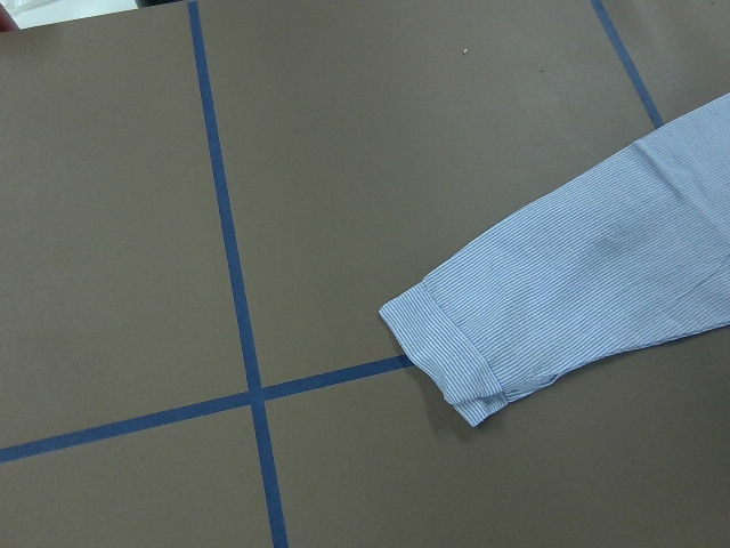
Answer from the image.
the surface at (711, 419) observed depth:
39.8 cm
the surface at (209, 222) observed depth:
44.5 cm
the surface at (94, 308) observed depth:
41.7 cm
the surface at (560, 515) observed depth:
37.3 cm
